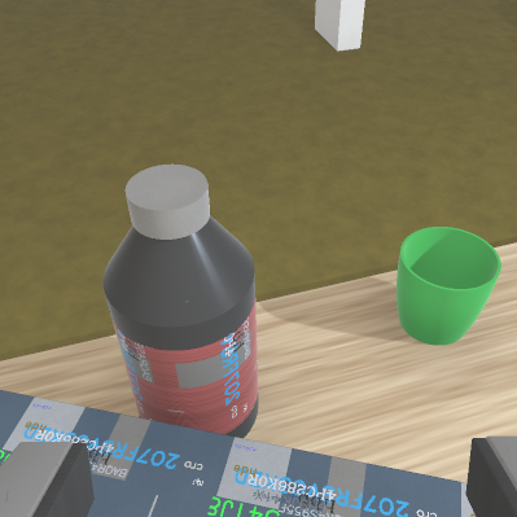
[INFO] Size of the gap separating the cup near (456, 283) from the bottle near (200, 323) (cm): 9 centimetres
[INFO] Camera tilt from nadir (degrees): 49°
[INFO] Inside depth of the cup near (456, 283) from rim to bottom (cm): 5 centimetres
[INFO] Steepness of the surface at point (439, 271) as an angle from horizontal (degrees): 81°
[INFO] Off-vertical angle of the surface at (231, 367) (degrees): 0°
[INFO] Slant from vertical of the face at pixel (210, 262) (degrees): 34°
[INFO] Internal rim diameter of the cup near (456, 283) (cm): 5 centimetres
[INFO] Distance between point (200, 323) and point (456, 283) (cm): 19 centimetres
